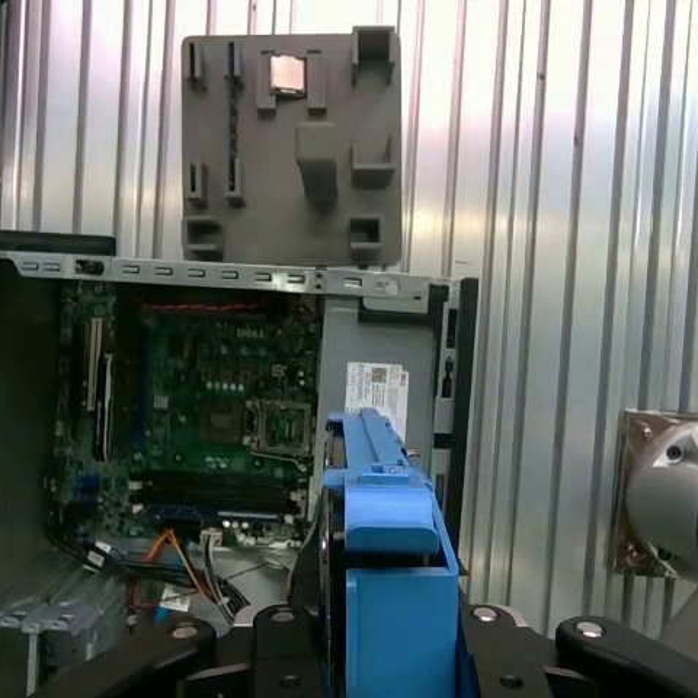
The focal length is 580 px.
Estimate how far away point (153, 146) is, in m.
0.555
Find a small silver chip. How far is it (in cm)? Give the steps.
Location: (288, 69)
Edge pixels: (287, 55), (287, 95)
Size in pixels = 95 - 55 = 40 px
Physical size: about 3.6 cm
Distance = focal length * physical size / size in pixels = 580 * 3.6 / 40 = 52.2 cm
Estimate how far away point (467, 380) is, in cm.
38.5
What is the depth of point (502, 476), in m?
0.563
